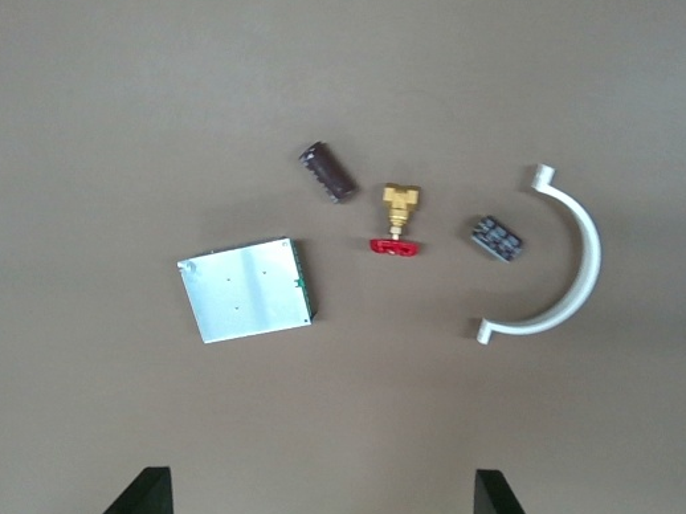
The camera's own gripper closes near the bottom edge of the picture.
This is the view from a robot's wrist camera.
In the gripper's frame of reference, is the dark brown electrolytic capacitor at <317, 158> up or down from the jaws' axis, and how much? up: 18.0 centimeters
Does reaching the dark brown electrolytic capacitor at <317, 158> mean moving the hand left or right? left
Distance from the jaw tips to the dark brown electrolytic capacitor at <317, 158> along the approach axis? approx. 38.6 centimeters
